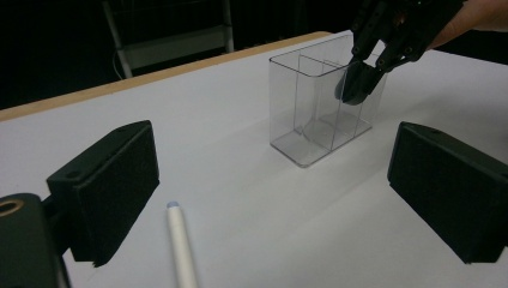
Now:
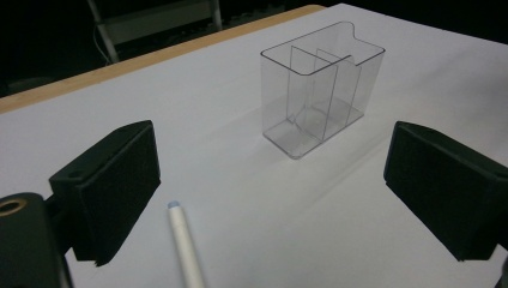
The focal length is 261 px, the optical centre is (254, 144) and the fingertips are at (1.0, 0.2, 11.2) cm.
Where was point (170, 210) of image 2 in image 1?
[169, 210]
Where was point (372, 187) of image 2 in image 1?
[381, 197]
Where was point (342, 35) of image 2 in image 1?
[348, 48]
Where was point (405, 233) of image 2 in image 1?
[417, 243]
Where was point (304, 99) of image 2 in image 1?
[312, 111]
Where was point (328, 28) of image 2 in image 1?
[335, 40]
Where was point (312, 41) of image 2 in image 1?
[319, 51]
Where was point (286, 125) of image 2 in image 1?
[294, 135]
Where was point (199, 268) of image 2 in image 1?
[194, 270]
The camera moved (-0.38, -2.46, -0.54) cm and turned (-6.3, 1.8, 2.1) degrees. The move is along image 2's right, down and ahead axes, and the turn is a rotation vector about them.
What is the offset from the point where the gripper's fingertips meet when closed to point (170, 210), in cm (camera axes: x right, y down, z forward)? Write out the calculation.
Match in image 1: (169, 210)
Lens distortion: small
Without the rotation = (169, 210) rotated by (6.3, -1.8, -2.1) degrees = (164, 184)
Disparity in y = 184 - 210 = -26 px
Pixels from centre = 184 - 144 = 40 px
Depth = (focal length × move down - pixels from centre × move ahead) / disparity = (261 × (-2.46) - 40 × (-0.54)) / (-26) = (-642.06 - (-21.6)) / (-26) = -620.46 / (-26) = 23.9 cm
Right of the camera = (x - centre x) × depth / focal length = (170 - 254) × 23.9 / 261 = -7.7 cm
Down from the camera = (y - centre y) × depth / focal length = (210 - 144) × 23.9 / 261 = 6.0 cm
From the fingertips = (right, down, depth) - fingertips = (-7.7, 6.0, 23.9) - (1.0, 0.2, 11.2) = (-8.7, 5.8, 12.7) cm
Is that point where the fingertips would close? no
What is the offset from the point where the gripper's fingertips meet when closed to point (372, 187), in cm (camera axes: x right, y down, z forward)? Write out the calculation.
Match in image 1: (381, 197)
Lens distortion: small
Without the rotation = (381, 197) rotated by (6.3, -1.8, -2.1) degrees = (370, 163)
Disparity in y = 163 - 187 = -24 px
Pixels from centre = 163 - 144 = 19 px
Depth = (focal length × move down - pixels from centre × move ahead) / disparity = (261 × (-2.46) - 19 × (-0.54)) / (-24) = (-642.06 - (-10.26)) / (-24) = -631.8 / (-24) = 26.3 cm
Right of the camera = (x - centre x) × depth / focal length = (372 - 254) × 26.3 / 261 = 11.9 cm
Down from the camera = (y - centre y) × depth / focal length = (187 - 144) × 26.3 / 261 = 4.3 cm
From the fingertips = (right, down, depth) - fingertips = (11.9, 4.3, 26.3) - (1.0, 0.2, 11.2) = (10.9, 4.1, 15.1) cm
Is that point where the fingertips would close? no
